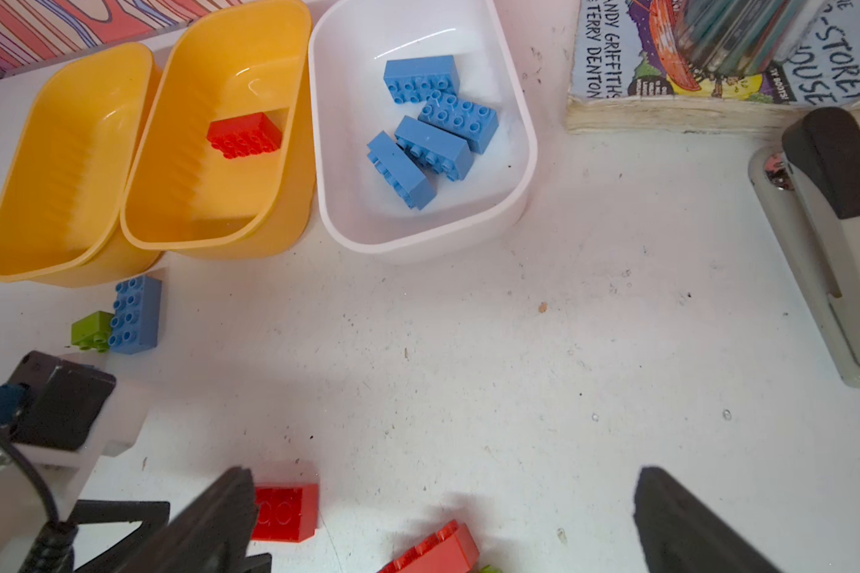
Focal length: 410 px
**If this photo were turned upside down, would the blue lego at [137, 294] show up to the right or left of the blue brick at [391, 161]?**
Right.

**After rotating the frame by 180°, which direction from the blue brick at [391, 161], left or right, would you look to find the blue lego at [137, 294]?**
Right.

